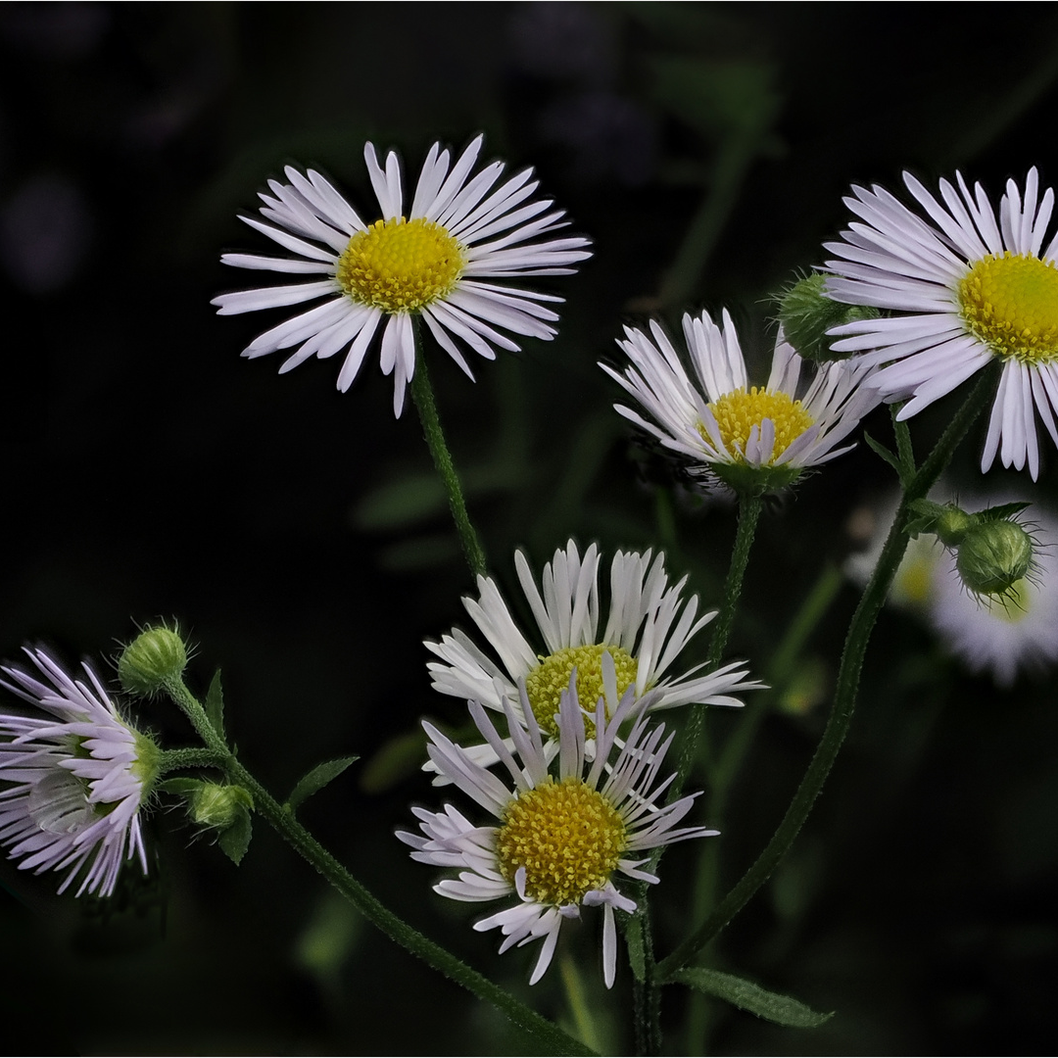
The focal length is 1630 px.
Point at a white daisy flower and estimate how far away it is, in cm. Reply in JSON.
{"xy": [1021, 317], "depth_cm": 7.9}
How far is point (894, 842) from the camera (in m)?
0.113
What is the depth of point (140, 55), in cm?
10.7
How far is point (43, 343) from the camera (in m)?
0.109
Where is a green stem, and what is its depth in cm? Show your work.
Location: (846, 683)
Opposite edges: (660, 978), (993, 363)
Size in pixels = √((993 - 660)² + (978 - 363)²) = 699 px
Actual size ≈ 3.6 cm
Distance from the camera = focal length · actual size / size in pixels = 1630 · 3.6 / 699 = 8.4 cm
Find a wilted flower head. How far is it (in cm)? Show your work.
Location: (67, 778)
Opposite edges: (35, 648), (96, 895)
Size in pixels = √((96 - 35)² + (895 - 648)²) = 254 px
Actual size ≈ 1.2 cm
Distance from the camera = focal length · actual size / size in pixels = 1630 · 1.2 / 254 = 7.7 cm
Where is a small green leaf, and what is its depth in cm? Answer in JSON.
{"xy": [751, 996], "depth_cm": 8.5}
